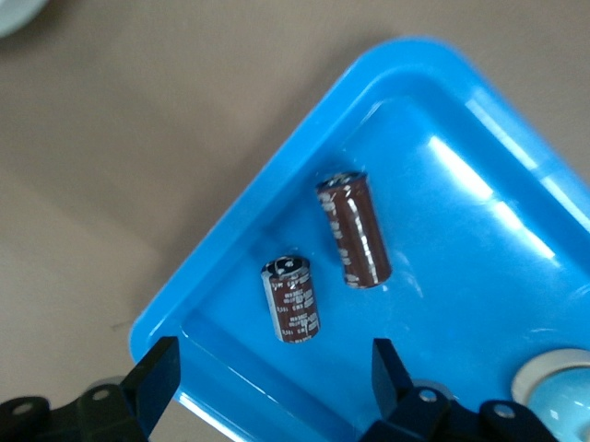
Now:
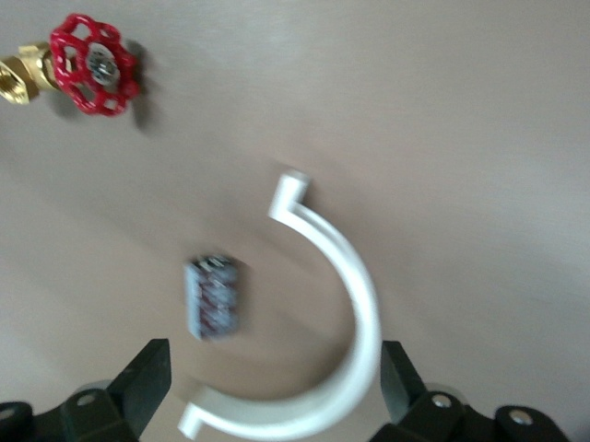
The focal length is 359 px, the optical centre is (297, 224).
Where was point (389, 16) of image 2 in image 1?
out of view
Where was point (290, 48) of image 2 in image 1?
out of view
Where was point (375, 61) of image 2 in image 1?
out of view
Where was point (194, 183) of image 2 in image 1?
out of view
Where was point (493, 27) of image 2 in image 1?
out of view
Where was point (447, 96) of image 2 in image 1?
out of view
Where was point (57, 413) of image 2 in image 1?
on the gripper
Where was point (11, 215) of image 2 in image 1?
out of view
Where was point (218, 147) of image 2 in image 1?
out of view
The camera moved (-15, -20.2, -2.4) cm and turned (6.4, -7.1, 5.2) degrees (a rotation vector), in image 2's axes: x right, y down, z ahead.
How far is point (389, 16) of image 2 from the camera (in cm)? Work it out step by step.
Match in image 1: out of view, so can't triangulate
Estimated depth ≈ 18.1 cm
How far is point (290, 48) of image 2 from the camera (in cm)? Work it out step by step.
Match in image 1: out of view, so can't triangulate
Estimated depth ≈ 19.4 cm
